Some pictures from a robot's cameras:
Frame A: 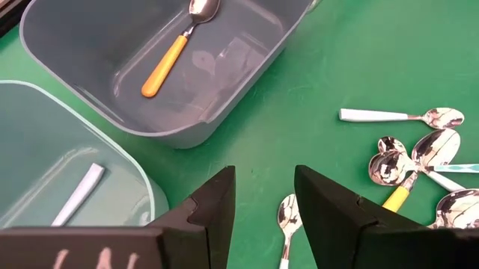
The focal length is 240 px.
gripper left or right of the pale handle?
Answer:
left
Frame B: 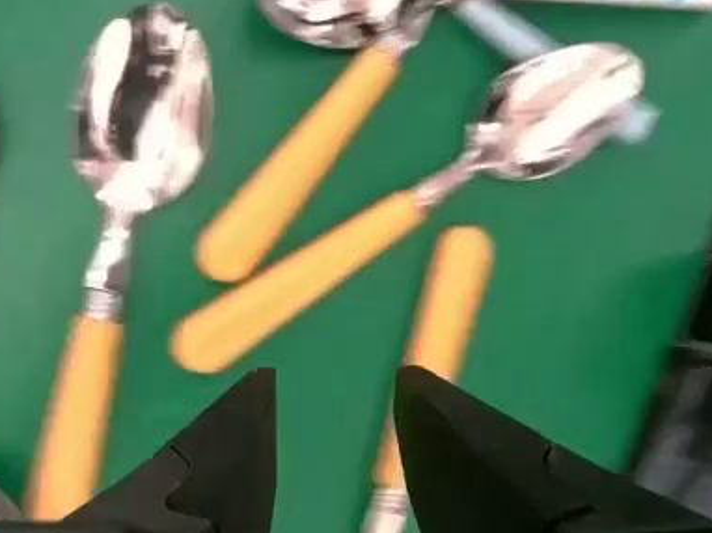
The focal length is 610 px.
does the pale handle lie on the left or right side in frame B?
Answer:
left
